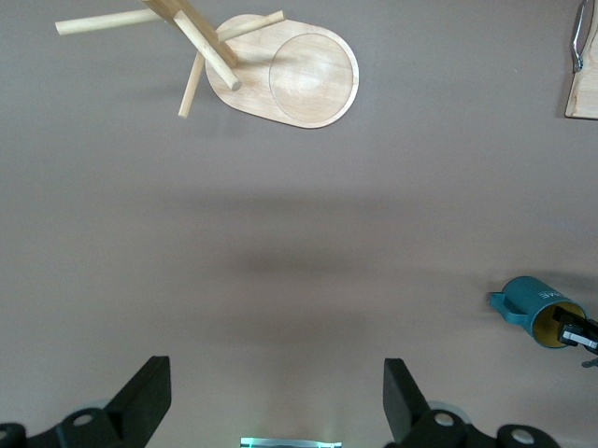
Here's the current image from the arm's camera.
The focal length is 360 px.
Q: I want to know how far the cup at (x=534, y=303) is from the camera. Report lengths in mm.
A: 537 mm
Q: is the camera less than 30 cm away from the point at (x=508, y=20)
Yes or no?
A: No
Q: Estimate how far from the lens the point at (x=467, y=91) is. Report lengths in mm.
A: 525 mm
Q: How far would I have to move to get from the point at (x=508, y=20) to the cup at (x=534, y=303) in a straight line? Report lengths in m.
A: 0.410 m
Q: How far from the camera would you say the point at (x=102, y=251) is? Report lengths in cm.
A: 59.4 cm
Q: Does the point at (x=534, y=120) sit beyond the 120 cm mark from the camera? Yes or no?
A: No
